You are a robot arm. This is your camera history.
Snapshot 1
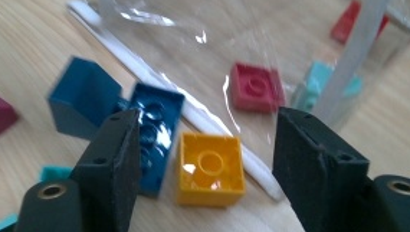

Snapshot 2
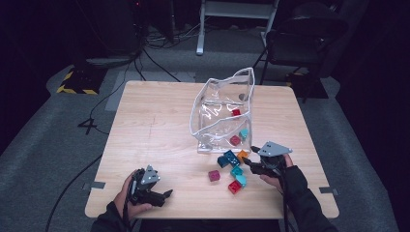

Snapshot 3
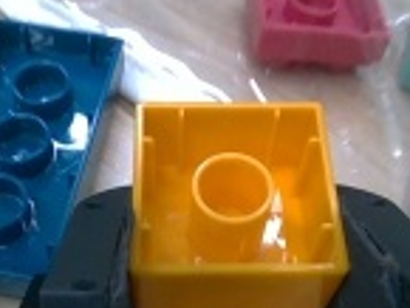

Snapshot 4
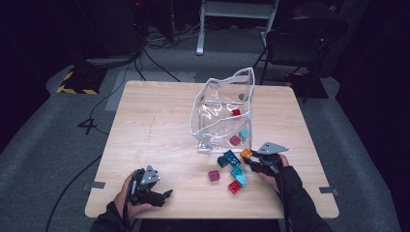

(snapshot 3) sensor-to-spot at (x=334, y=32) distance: 148 millimeters.
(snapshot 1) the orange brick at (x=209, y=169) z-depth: 162 millimeters.
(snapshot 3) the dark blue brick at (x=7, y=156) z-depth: 123 millimeters.
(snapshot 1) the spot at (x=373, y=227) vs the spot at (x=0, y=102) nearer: The spot at (x=373, y=227).
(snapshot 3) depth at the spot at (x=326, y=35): 148 millimeters.
